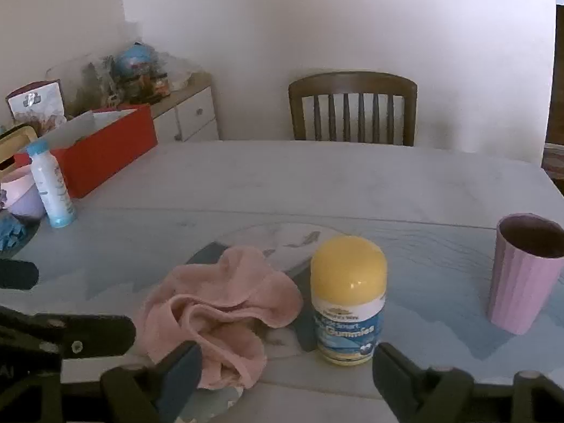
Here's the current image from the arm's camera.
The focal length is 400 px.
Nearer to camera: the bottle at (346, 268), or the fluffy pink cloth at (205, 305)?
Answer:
bottle
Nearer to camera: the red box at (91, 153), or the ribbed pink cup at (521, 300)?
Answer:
ribbed pink cup
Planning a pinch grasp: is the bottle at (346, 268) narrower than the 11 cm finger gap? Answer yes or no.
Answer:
yes
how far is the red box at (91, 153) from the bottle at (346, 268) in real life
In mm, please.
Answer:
649
